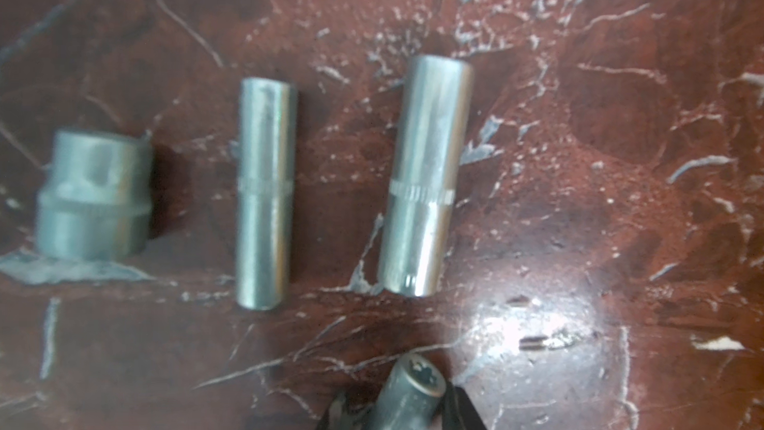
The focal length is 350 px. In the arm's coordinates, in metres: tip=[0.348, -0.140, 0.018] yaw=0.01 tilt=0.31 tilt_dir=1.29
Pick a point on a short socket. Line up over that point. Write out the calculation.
Short socket: at (403, 412)
Spot straight below the gripper: (398, 402)
Error right in the picture ≈ 0.000 m
Error up in the picture ≈ 0.005 m (as if seen from straight overhead; perspective puts the point's pixel below the landing spot)
Picture right, in the arm's axes = (cos(yaw), sin(yaw)) = (cos(0.01), sin(0.01)) = (1.000, 0.010)
Picture up, in the arm's axes = (-sin(yaw), cos(yaw)) = (-0.010, 1.000)
Move = error right * picture right + error up * picture up = 0.000 * (1.000, 0.010) + 0.005 * (-0.010, 1.000) = (0.000, 0.005) m
Goal = tip + move = (0.348, -0.140) + (0.000, 0.005) = (0.348, -0.135) m
Length of the move = sqrt(0.000^2 + 0.005^2) = 0.005 m
Already lined up (within 0.02 m)? 0.005 < 0.02, so yes
